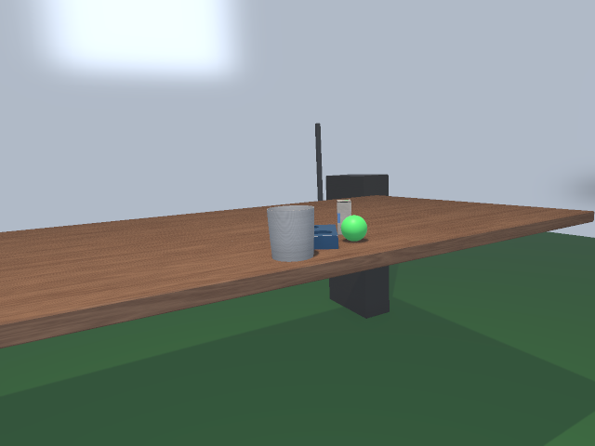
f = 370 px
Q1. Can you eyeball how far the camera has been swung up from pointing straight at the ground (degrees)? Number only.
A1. 81

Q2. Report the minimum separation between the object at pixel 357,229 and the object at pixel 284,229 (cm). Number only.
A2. 10.0

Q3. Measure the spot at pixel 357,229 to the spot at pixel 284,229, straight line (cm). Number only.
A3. 18.6

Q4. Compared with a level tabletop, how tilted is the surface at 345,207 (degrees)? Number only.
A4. 90

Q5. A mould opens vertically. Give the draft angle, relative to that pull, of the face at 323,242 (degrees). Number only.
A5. 0

